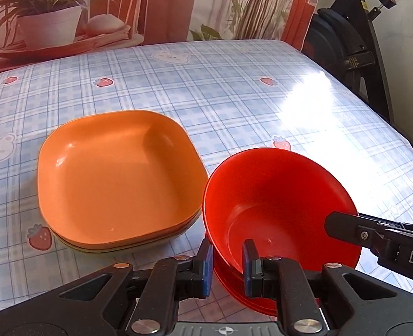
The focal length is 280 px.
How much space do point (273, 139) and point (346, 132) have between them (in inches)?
5.66

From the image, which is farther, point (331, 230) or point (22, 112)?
point (22, 112)

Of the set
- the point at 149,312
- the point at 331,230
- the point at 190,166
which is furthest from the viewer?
the point at 190,166

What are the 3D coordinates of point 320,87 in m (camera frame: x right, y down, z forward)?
(0.216, -0.158, 0.483)

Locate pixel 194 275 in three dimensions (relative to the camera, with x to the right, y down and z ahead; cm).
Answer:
(-0.5, 4.0, 9.8)

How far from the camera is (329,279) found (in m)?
0.08

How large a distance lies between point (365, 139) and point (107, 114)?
387 millimetres

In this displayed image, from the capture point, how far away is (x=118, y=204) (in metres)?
0.24

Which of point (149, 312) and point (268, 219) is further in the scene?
point (268, 219)

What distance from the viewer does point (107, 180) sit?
0.26m

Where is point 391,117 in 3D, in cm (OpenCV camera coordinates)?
(54.7, -15.9, 67.8)

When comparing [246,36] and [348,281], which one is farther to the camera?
[246,36]

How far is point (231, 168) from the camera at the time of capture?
0.20 metres

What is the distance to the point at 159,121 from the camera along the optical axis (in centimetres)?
28.6

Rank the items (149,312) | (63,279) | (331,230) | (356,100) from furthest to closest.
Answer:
(356,100) > (63,279) > (331,230) > (149,312)

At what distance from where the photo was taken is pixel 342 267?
0.280 feet

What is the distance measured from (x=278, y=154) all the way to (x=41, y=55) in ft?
1.83

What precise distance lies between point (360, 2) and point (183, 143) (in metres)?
0.78

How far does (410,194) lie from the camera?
1.095 feet

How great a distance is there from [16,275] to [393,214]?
0.44m

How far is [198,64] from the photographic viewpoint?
1.499 feet

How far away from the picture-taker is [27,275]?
0.626 feet

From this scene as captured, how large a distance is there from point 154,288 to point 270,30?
30.83 inches
